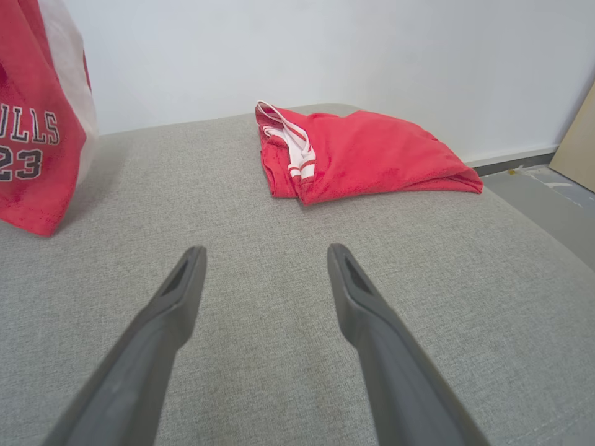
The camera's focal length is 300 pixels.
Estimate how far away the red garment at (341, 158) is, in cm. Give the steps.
Actual size ≈ 20.6 cm
Endpoints: (261, 151), (472, 170)
Size in the image = √((472 - 261)² + (170 - 151)²) = 212 px
Depth = focal length · actual size / size in the image = 300 · 20.6 / 212 = 29.2 cm
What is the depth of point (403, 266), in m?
0.223
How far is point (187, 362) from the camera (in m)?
0.177
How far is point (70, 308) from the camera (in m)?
0.198
